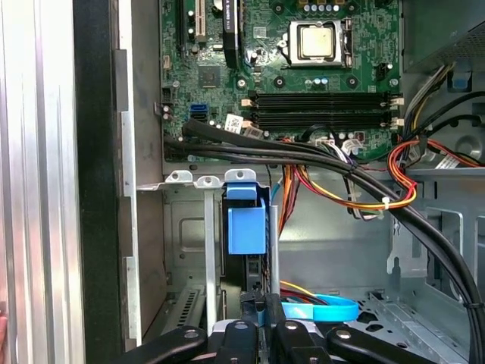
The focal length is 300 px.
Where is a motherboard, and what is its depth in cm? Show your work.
Location: (255, 68)
Edge pixels: (161, 79), (398, 79)
Apparent size = 398 − 161 = 237 px
True size ≈ 24.3 cm
Depth = focal length × true size ÷ apparent size = 300 × 24.3 ÷ 237 = 30.8 cm
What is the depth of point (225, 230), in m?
0.172
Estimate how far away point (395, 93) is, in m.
0.300
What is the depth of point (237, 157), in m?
0.237
